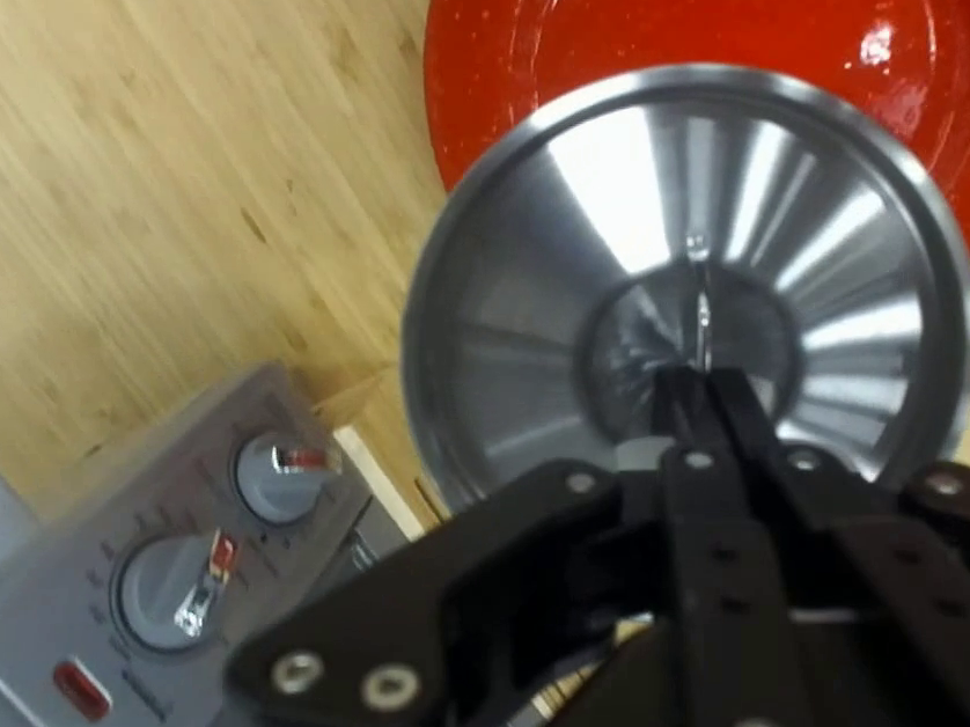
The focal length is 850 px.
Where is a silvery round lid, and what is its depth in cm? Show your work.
Position in the image: (697, 224)
Edges: (410, 295), (968, 264)
Apparent size = sqrt((968 - 410)**2 + (295 - 264)**2) = 559 px
Physical size ~ 11.7 cm
Depth = focal length * physical size / apparent size = 850 * 11.7 / 559 = 17.8 cm
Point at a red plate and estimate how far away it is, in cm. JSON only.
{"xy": [918, 4], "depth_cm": 32.9}
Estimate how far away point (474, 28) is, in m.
0.345
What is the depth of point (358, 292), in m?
0.425
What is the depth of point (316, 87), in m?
0.390
